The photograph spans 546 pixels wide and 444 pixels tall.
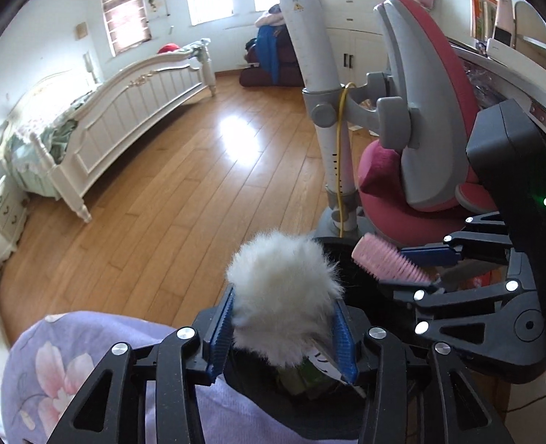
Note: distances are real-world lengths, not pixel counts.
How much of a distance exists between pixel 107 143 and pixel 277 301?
5.290ft

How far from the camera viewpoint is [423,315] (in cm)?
10.0

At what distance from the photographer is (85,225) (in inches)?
41.76

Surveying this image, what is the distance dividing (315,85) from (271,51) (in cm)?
199.7

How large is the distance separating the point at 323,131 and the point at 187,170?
0.990 meters

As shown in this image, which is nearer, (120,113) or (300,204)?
(300,204)

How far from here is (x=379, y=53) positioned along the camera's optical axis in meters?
1.365

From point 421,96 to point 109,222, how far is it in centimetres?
138.1

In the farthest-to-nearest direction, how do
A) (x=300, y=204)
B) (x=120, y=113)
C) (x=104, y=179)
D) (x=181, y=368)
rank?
1. (x=104, y=179)
2. (x=120, y=113)
3. (x=300, y=204)
4. (x=181, y=368)

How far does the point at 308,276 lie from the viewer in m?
0.096

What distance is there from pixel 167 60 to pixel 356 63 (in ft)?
5.221

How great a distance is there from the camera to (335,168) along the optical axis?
0.524 meters

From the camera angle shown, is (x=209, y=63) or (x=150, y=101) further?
(x=209, y=63)

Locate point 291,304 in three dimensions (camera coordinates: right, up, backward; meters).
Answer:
(0.008, -0.034, -0.090)

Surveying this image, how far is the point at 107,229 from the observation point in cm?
100.1

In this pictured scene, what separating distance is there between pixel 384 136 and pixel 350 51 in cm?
183.8

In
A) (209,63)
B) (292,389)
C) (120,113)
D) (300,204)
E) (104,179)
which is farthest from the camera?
(209,63)

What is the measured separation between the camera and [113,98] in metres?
1.064

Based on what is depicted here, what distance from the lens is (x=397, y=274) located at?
0.472 ft

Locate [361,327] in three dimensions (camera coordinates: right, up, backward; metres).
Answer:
(0.035, -0.041, -0.079)

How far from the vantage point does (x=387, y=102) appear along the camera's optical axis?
0.283m

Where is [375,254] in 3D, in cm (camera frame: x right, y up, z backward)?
(7.4, -2.3, -15.4)

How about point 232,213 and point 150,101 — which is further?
point 150,101
